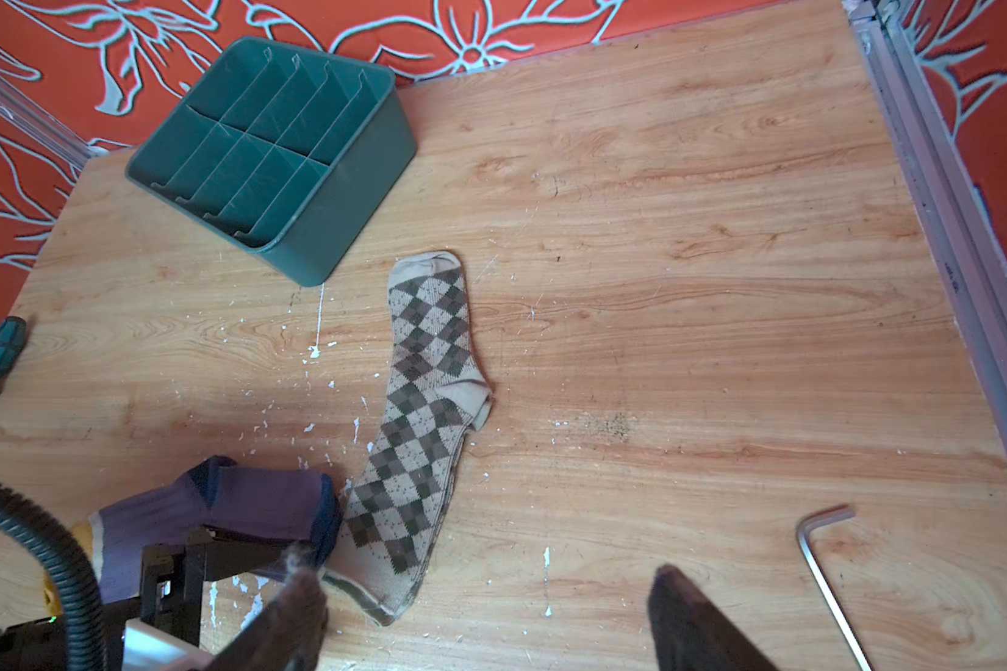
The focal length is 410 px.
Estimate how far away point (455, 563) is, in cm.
32.3
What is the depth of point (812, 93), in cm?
38.8
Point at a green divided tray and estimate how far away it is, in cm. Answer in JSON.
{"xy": [279, 154], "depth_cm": 47.2}
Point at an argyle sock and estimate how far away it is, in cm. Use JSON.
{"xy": [438, 390], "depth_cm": 37.0}
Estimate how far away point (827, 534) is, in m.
0.268
